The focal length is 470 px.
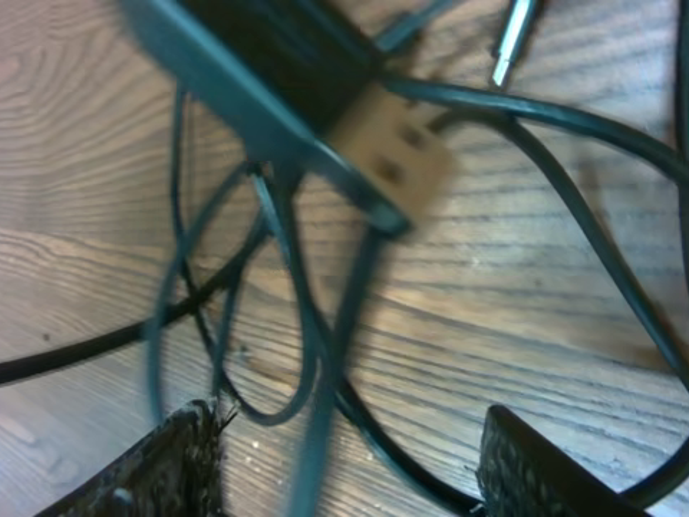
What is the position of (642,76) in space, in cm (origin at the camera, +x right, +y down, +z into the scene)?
(7.7, -4.7, 11.6)

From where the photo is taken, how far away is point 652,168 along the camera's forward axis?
0.384 feet

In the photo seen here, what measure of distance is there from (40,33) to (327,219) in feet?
0.855

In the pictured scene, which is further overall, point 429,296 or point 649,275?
point 429,296

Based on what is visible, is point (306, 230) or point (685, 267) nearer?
point (685, 267)

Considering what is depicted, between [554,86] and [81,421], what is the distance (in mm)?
349

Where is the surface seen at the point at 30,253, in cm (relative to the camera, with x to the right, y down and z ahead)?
(-23.0, -0.4, 34.4)

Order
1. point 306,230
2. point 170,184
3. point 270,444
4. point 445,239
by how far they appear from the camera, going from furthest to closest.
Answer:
1. point 170,184
2. point 270,444
3. point 306,230
4. point 445,239

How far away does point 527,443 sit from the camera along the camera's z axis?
75mm

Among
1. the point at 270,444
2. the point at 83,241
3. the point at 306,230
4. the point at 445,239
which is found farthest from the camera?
the point at 83,241

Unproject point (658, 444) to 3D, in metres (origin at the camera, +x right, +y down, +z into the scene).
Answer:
(0.084, 0.050, 0.122)

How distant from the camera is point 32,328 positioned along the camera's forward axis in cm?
35.6

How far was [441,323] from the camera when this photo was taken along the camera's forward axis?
0.513ft

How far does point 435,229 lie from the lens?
0.154m

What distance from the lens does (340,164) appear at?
0.078 meters

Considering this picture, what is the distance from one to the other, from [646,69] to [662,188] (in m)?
0.031

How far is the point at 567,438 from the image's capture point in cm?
13.6

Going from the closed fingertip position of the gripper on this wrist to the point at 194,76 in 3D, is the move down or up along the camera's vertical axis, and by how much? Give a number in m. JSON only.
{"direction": "up", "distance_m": 0.067}

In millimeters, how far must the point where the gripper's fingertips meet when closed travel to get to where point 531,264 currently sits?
76

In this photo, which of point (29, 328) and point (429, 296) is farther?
point (29, 328)

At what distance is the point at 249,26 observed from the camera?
2.99 inches

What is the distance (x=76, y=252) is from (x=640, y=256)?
309 mm

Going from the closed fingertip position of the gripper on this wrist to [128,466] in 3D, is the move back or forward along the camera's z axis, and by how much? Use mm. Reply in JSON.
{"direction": "back", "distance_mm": 29}

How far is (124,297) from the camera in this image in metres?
0.273

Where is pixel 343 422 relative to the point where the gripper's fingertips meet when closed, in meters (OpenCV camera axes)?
(-0.002, 0.031, 0.091)

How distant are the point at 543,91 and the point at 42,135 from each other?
1.050ft
